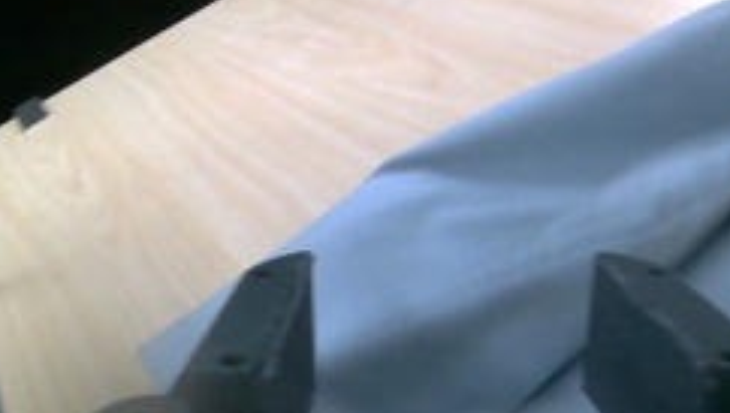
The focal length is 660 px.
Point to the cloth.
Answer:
[592, 245]

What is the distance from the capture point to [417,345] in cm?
19.1

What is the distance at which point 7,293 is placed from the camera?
0.326 m

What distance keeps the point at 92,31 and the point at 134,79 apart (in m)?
0.935

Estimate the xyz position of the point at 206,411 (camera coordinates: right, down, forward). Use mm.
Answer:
(-17, 23, 71)

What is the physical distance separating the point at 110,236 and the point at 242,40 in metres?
0.192

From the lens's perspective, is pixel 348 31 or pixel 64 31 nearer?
pixel 348 31

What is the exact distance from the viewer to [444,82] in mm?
336

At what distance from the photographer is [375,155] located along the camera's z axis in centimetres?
30.6

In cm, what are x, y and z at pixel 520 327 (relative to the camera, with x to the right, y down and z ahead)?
(4.6, 3.6, 19.0)

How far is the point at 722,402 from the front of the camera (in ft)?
0.219

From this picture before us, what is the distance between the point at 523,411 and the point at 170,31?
17.66 inches

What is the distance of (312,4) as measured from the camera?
479 millimetres

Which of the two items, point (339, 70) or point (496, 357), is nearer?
point (496, 357)

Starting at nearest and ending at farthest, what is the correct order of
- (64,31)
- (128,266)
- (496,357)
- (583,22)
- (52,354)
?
1. (496,357)
2. (52,354)
3. (128,266)
4. (583,22)
5. (64,31)

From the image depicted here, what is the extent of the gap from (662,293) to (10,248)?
35.8cm

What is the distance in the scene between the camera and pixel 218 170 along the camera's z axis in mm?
347

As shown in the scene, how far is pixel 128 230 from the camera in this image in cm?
33.2
